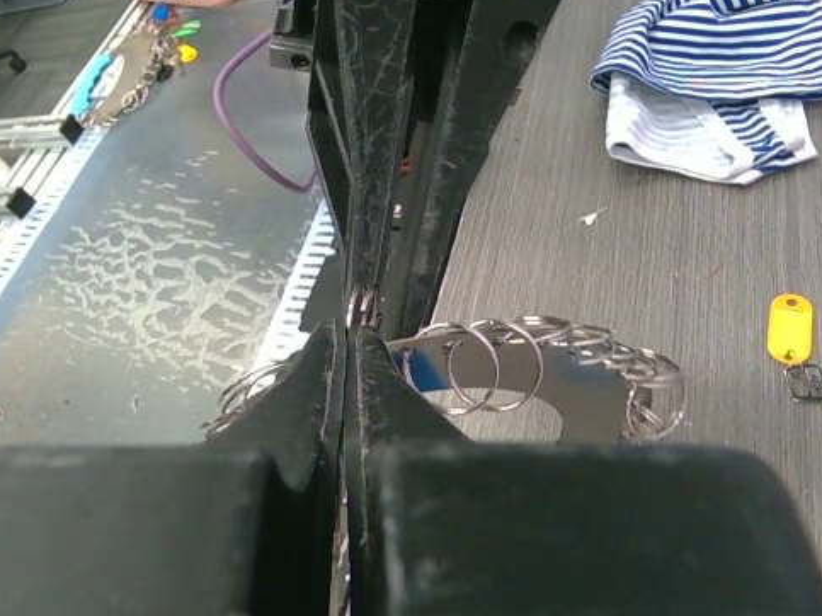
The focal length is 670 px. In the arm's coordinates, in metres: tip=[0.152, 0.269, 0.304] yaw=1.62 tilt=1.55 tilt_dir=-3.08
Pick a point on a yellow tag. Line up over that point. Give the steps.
Yellow tag: at (792, 310)
Spot straight below the gripper: (508, 604)
Offset right in the picture ≈ 0.196 m
Offset up in the picture ≈ 0.149 m
Picture right, in the arm's axes = (cos(yaw), sin(yaw)) = (cos(1.62), sin(1.62)) = (-0.049, 0.999)
Picture up, in the arm's axes = (-sin(yaw), cos(yaw)) = (-0.999, -0.049)
Move = offset right × picture right + offset up × picture up = 0.196 × (-0.049, 0.999) + 0.149 × (-0.999, -0.049) = (-0.158, 0.189) m
Target = tip + move = (0.152, 0.269) + (-0.158, 0.189) = (-0.006, 0.458) m
Length of the move = √((-0.158)² + 0.189²) = 0.246 m
Lined up to begin with (within 0.02 m)? 0.246 ≥ 0.02, so no
